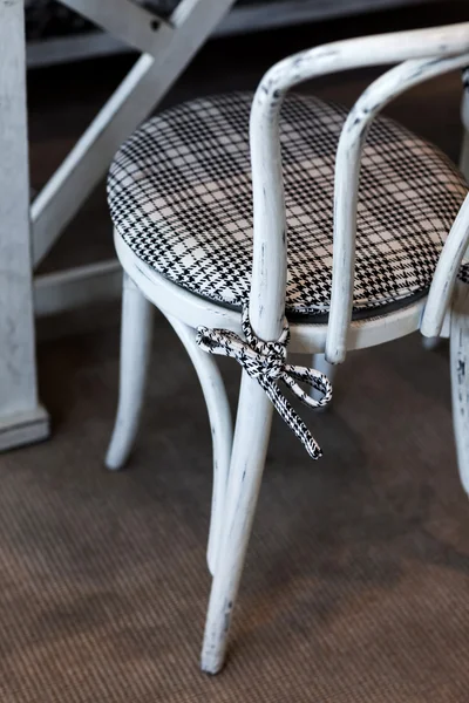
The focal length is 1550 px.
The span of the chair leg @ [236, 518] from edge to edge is 0.03 m.
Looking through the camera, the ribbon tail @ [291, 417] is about 1.59 m away.
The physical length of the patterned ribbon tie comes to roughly 0.18 m.
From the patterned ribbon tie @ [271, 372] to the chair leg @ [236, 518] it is 0.23 m.
